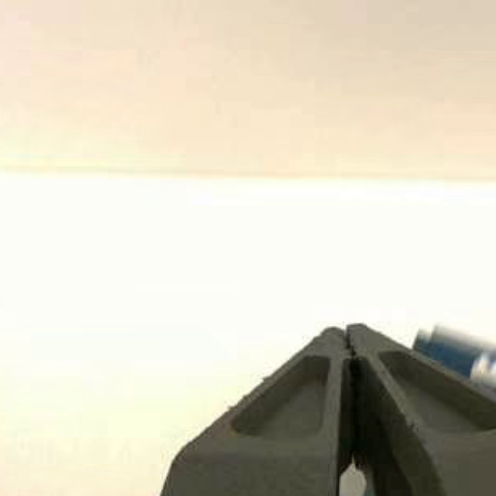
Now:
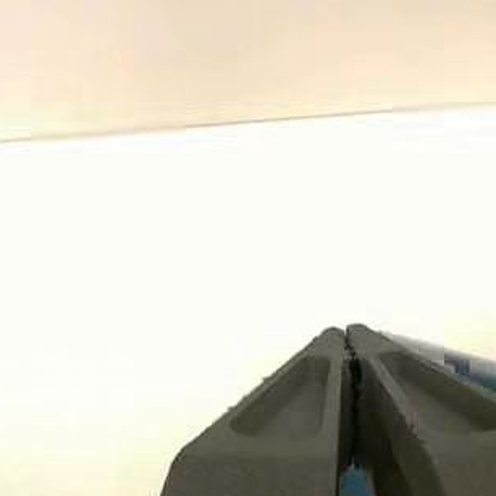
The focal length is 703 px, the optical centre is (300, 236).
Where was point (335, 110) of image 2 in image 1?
[397, 178]
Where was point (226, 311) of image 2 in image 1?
[297, 323]
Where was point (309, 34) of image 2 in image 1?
[382, 107]
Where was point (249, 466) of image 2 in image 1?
on the gripper
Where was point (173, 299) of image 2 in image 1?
[251, 310]
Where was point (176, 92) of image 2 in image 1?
[266, 148]
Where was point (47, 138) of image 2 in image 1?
[152, 179]
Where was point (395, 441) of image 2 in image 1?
on the gripper
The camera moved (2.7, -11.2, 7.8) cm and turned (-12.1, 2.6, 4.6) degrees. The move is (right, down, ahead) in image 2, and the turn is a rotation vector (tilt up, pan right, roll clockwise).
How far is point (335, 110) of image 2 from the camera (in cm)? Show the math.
Match in image 1: (397, 178)
Lens distortion: small
Without the rotation = (397, 178) rotated by (12.1, -2.6, -4.6) degrees = (357, 18)
Shift in y = 18 - 110 = -92 px
Pixels from centre = 18 - 236 = -218 px
Depth = (focal length × move down - pixels from centre × move ahead) / shift = (703 × (-11.2) - (-218) × 7.8) / (-92) = (-7873.6 - (-1700.4)) / (-92) = -6173.2 / (-92) = 67.1 cm
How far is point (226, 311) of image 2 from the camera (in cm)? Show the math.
Match in image 1: (297, 323)
Lens distortion: small
Without the rotation = (297, 323) rotated by (12.1, -2.6, -4.6) degrees = (266, 175)
Shift in y = 175 - 311 = -136 px
Pixels from centre = 175 - 236 = -61 px
Depth = (focal length × move down - pixels from centre × move ahead) / shift = (703 × (-11.2) - (-61) × 7.8) / (-136) = (-7873.6 - (-475.8)) / (-136) = -7397.8 / (-136) = 54.4 cm
